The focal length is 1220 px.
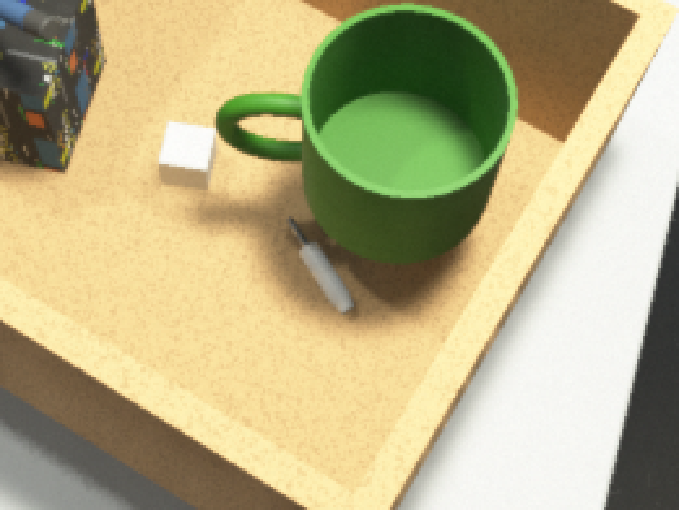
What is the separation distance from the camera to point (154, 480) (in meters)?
0.530

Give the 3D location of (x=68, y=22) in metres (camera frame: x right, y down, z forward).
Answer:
(-0.119, -0.103, 0.540)

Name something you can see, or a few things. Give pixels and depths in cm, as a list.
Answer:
- cube (188,154): 57.2 cm
- mug (394,131): 56.0 cm

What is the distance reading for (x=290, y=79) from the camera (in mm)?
619

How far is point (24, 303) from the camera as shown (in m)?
0.437

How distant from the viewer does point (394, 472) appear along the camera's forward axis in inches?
16.56

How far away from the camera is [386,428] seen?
1.797 ft

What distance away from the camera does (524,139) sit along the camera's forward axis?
2.011 ft

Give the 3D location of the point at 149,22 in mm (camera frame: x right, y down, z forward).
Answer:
(-97, -119, 627)

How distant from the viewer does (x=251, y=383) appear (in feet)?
1.812

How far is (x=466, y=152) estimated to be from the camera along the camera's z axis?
1.828ft
